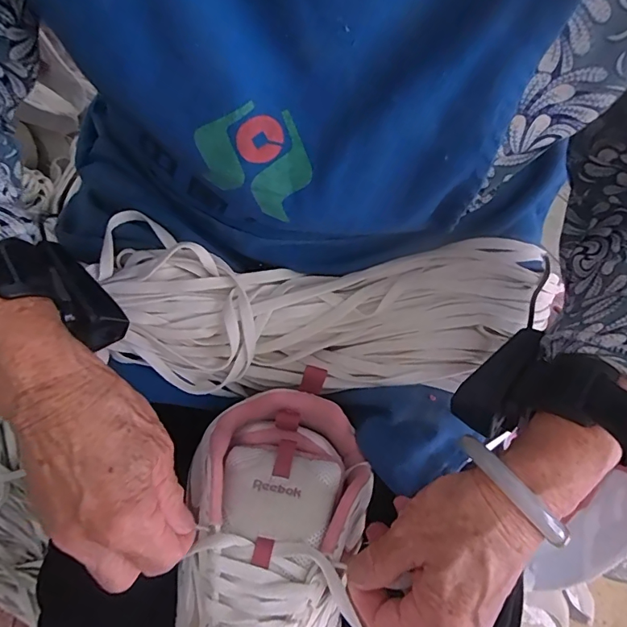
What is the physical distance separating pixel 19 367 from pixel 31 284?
1.69 inches

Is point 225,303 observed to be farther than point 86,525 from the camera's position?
Yes

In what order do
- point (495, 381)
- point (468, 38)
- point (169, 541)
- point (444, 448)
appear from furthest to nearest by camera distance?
point (444, 448), point (495, 381), point (169, 541), point (468, 38)

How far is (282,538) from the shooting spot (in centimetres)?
27.0

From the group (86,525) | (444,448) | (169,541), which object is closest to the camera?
(86,525)

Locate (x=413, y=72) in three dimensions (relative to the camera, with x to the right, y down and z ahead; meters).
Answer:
(0.045, -0.108, 0.202)

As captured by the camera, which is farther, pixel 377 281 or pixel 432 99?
pixel 377 281

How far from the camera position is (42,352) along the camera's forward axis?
0.683ft

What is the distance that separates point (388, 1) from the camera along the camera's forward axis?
0.181 m

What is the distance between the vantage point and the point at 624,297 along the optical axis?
23.7 cm

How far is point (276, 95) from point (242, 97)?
1.6 centimetres

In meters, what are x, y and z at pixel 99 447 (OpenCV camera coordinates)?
(-0.100, 0.062, 0.210)

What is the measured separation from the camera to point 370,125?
225 millimetres

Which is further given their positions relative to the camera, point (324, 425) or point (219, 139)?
point (324, 425)

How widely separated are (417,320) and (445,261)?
4.8cm

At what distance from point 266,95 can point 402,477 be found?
25.0 cm

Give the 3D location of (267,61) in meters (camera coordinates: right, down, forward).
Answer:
(-0.021, -0.117, 0.210)

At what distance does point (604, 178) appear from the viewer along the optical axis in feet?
0.933

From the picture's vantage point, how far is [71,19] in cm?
21.5

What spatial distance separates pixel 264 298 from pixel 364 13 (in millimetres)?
184

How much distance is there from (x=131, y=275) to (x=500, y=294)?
0.271 m

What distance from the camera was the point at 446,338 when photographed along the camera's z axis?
1.081ft

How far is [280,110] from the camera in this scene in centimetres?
22.9
